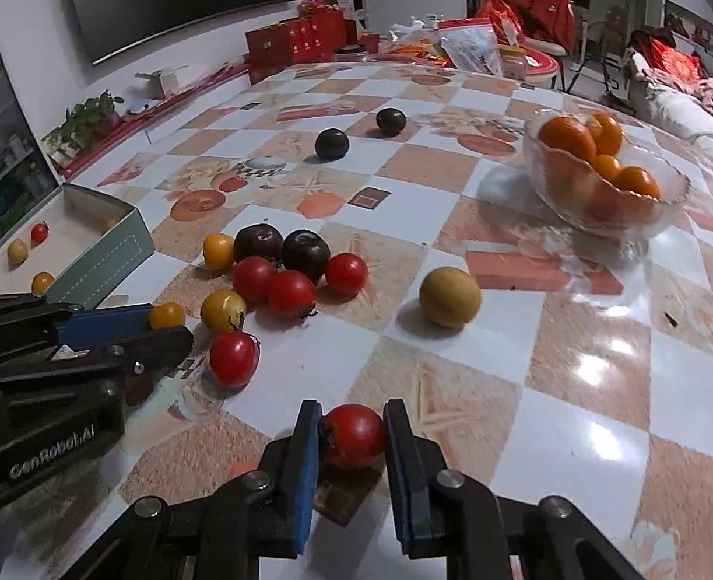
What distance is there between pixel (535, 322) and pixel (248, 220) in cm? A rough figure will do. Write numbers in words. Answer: Eighteen centimetres
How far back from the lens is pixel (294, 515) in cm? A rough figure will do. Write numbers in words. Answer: Seven centimetres
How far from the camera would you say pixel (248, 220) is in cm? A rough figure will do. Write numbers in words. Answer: Twenty-three centimetres
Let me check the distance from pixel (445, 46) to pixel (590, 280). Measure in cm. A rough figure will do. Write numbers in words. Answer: Seventy-three centimetres
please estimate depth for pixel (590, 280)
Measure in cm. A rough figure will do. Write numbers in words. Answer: Seventeen centimetres
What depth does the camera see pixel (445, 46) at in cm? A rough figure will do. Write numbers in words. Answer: Sixty-five centimetres
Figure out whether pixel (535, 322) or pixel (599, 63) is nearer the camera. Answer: Pixel (535, 322)
